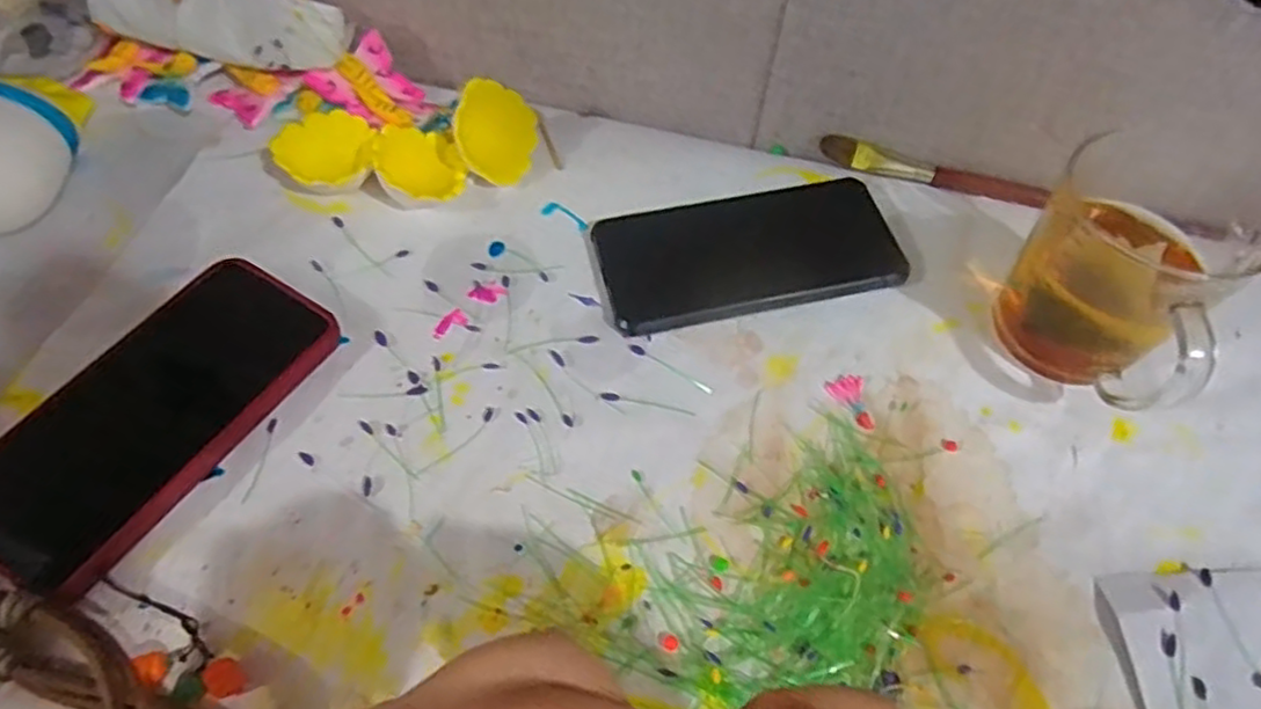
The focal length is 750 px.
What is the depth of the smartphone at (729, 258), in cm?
41.9
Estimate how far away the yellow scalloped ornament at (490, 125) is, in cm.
43.4
